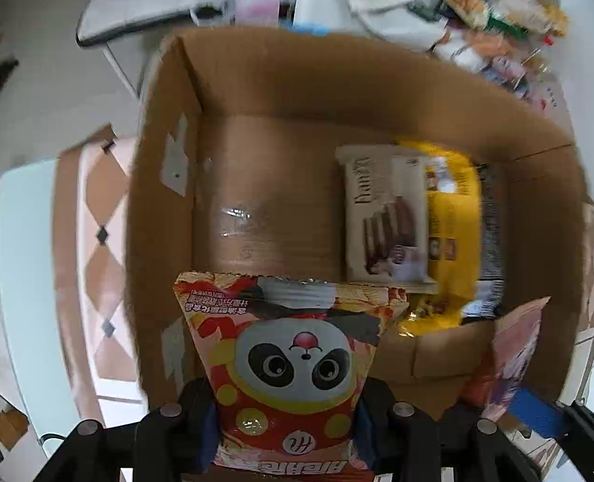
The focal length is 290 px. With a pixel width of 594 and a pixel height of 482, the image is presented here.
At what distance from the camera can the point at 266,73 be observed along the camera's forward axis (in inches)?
5.98

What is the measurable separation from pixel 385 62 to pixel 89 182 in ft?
0.796

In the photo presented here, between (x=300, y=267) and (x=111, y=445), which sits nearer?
(x=111, y=445)

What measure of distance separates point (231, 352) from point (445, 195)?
7.76 inches

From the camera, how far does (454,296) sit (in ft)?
0.683

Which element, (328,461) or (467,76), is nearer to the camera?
(328,461)

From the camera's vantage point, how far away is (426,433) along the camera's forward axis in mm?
60

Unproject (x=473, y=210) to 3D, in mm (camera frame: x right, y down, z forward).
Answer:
(143, -29, 205)

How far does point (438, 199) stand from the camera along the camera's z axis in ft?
0.670

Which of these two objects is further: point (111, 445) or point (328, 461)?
point (328, 461)

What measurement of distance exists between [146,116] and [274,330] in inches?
4.48

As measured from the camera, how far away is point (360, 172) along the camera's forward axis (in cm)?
20.6

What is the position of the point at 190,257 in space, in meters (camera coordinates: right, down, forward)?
(-0.078, 0.011, 0.206)

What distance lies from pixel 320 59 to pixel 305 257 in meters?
0.141

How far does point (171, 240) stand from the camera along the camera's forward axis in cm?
16.6

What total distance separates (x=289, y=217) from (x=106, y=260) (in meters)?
0.157

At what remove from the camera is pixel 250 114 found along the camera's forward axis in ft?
0.669

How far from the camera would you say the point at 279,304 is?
0.082 metres

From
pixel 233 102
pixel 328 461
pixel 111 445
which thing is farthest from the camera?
pixel 233 102

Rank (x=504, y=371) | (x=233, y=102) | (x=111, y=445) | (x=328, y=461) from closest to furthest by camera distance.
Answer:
(x=111, y=445) < (x=328, y=461) < (x=504, y=371) < (x=233, y=102)

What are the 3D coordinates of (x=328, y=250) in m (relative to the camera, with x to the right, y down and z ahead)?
(0.024, 0.007, 0.223)

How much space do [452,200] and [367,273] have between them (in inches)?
3.56

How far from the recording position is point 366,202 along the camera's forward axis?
0.205 metres
